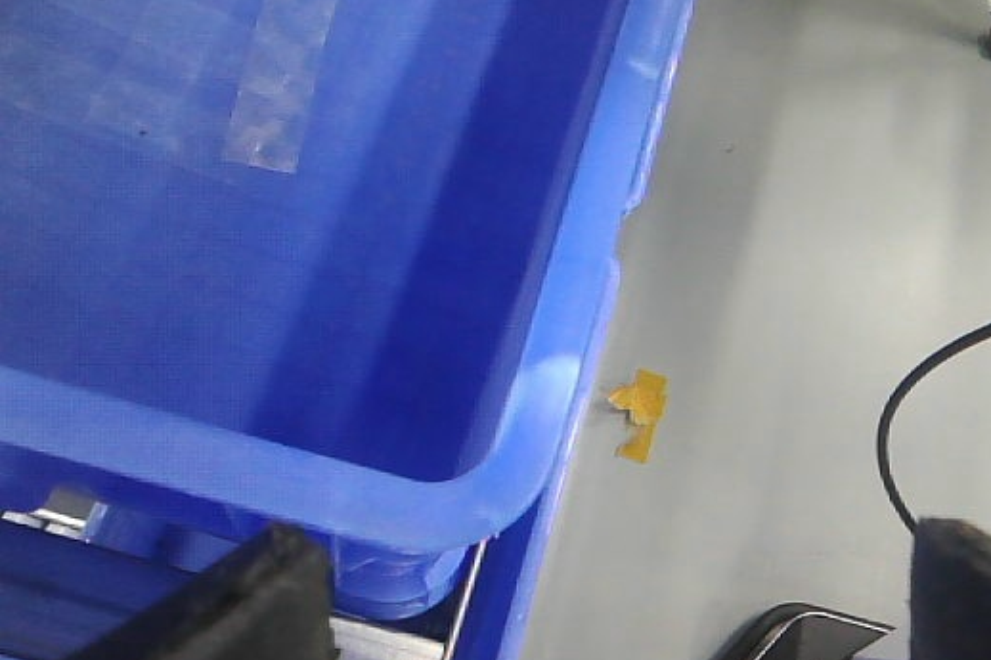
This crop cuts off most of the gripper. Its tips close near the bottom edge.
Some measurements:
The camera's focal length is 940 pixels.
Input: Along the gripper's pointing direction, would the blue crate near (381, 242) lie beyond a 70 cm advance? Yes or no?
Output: No.
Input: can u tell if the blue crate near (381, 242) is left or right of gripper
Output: Left.
